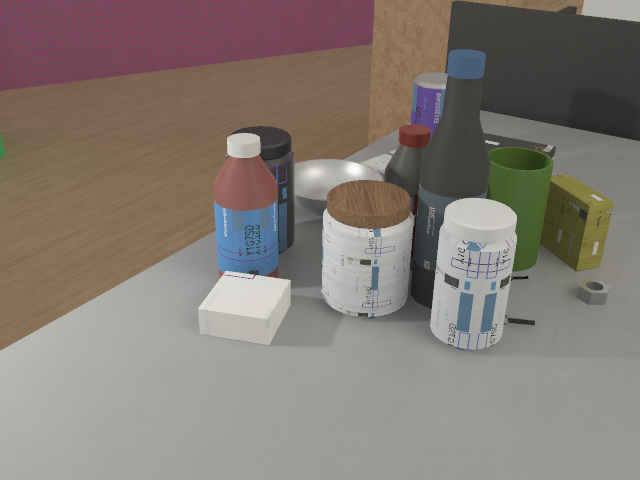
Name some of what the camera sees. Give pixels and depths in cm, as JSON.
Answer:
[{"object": "box", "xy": [245, 307], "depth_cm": 62.1}]

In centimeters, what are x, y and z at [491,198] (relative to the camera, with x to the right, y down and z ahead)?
(17.0, -4.1, 71.4)

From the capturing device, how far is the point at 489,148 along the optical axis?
854mm

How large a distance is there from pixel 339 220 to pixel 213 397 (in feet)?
0.596

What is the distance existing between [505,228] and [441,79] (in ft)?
1.353

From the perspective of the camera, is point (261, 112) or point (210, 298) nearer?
point (210, 298)

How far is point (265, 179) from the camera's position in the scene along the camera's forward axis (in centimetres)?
66.0

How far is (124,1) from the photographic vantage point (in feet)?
13.179

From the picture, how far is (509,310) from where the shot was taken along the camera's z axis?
67.3 centimetres

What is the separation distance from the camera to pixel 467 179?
0.610 m

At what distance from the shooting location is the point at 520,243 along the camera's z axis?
722mm

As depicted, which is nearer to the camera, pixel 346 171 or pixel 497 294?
pixel 497 294

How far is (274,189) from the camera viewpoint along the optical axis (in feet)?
2.189

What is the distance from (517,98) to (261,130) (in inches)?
23.66

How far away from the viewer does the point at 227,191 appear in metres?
0.653

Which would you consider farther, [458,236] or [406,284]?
[406,284]

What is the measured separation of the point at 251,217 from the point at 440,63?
2078 mm

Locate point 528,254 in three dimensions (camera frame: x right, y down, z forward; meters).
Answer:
(0.212, 0.015, 0.732)
